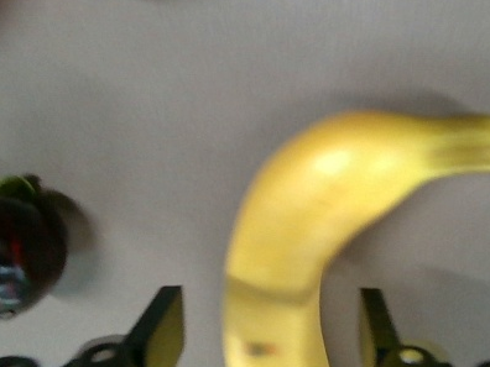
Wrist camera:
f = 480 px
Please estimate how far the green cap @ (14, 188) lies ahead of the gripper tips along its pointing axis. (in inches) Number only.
2.5
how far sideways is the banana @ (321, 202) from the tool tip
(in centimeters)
right by 1.7
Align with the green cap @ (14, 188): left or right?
left
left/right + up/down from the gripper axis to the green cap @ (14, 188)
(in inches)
left by 4.9, then up by 1.4
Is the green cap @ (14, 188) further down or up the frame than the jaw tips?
up
